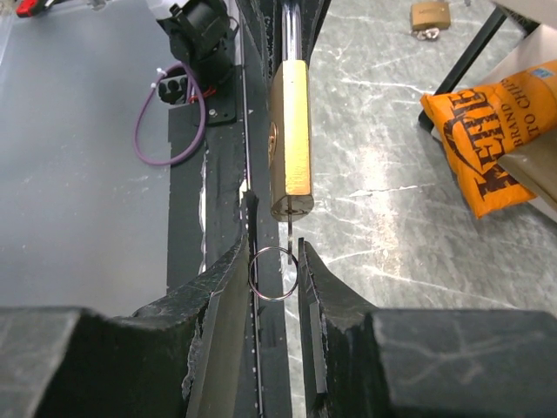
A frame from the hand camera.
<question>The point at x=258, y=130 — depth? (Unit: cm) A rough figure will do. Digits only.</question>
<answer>53</answer>
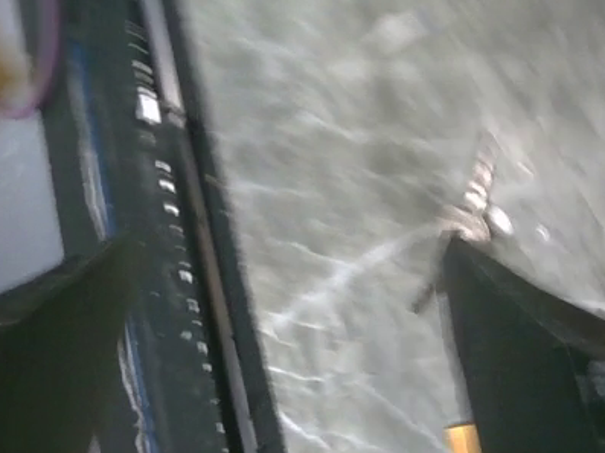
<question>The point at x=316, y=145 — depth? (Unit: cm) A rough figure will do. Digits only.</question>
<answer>27</answer>
